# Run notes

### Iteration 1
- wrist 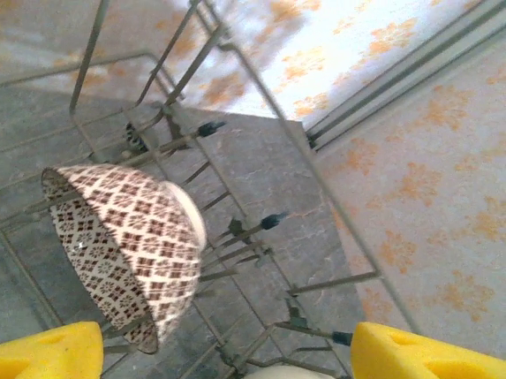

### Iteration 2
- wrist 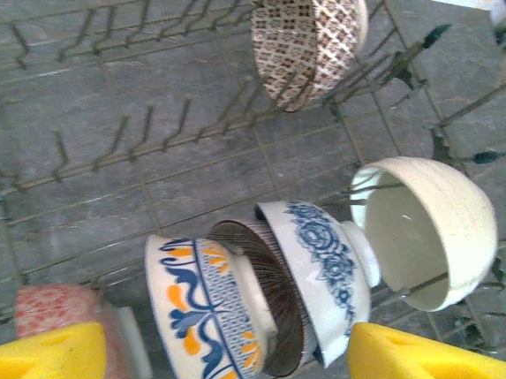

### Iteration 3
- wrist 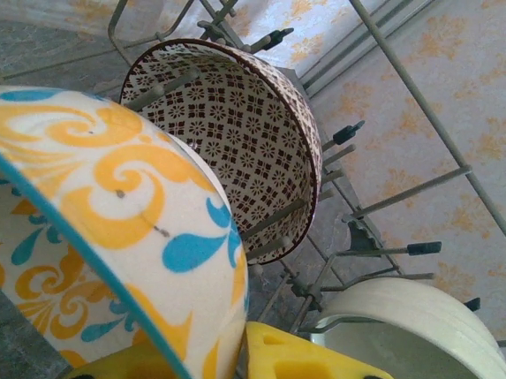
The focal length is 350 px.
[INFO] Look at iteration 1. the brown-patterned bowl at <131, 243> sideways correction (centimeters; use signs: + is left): 4.2
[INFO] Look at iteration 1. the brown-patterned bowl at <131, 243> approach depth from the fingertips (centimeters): 6.0
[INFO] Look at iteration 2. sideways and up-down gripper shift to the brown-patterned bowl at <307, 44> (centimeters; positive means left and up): [-7.3, 7.0]
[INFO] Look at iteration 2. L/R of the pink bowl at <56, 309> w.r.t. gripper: left
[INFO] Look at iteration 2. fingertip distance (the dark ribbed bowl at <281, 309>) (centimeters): 12.7
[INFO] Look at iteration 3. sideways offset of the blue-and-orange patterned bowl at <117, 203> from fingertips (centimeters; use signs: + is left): 1.9
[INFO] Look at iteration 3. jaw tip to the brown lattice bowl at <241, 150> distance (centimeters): 13.7
